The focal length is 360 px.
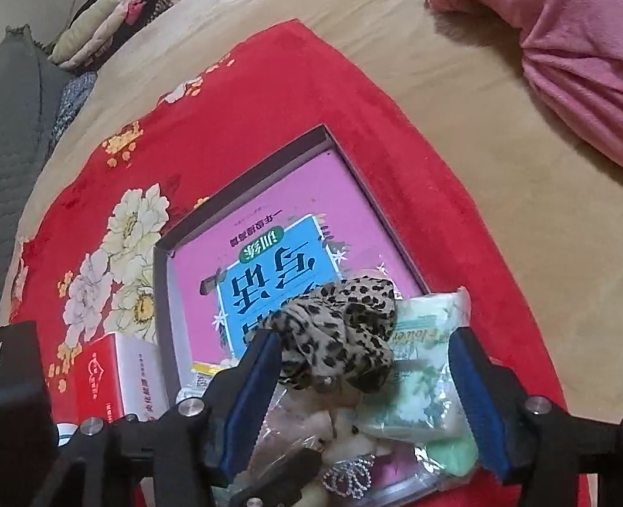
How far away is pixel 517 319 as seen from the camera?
19.2 cm

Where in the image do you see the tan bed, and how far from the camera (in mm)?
[576, 272], 194 mm

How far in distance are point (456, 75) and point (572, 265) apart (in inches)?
9.55

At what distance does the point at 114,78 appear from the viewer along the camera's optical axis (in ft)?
3.540

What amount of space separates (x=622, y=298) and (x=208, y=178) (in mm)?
440

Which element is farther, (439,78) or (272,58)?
(272,58)

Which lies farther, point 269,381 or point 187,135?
point 187,135

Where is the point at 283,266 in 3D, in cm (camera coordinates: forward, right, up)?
(30.7, -2.4, -1.1)

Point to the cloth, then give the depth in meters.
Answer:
(336, 337), 0.144 meters

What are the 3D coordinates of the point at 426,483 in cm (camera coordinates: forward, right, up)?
(16.7, 6.0, -13.2)

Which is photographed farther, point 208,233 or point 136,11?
point 136,11

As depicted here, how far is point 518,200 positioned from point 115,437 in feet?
0.908

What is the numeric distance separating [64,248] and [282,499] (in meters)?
0.657

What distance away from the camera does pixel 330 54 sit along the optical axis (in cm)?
43.6

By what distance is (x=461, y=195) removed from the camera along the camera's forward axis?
0.248 meters

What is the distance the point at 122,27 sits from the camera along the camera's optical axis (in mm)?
1380

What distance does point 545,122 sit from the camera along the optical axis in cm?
25.0

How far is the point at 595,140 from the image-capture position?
202 mm

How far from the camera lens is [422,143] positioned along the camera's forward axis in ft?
0.952
